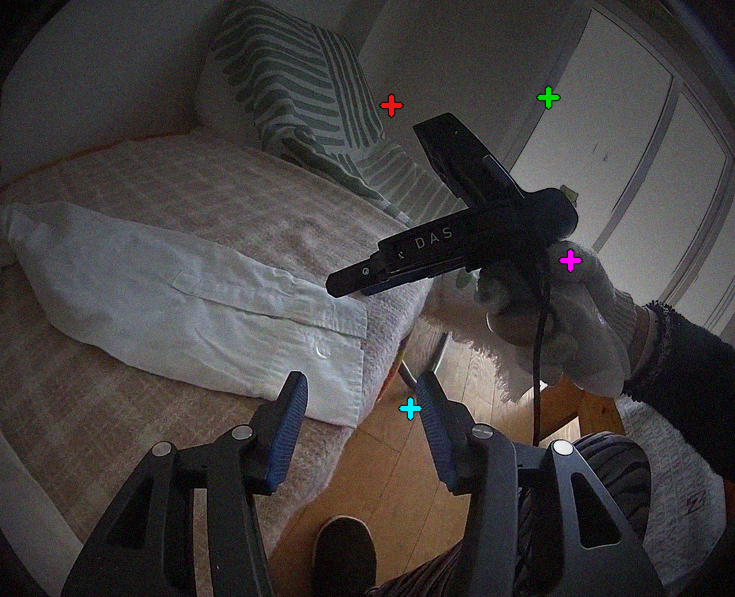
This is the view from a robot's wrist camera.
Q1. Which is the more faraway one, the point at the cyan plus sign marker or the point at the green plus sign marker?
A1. The point at the green plus sign marker

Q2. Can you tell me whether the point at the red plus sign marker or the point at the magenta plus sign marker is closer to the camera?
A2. The point at the magenta plus sign marker

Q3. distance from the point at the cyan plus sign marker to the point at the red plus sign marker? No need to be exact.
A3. Around 136 centimetres

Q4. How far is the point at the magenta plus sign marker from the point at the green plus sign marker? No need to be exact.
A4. Around 172 centimetres

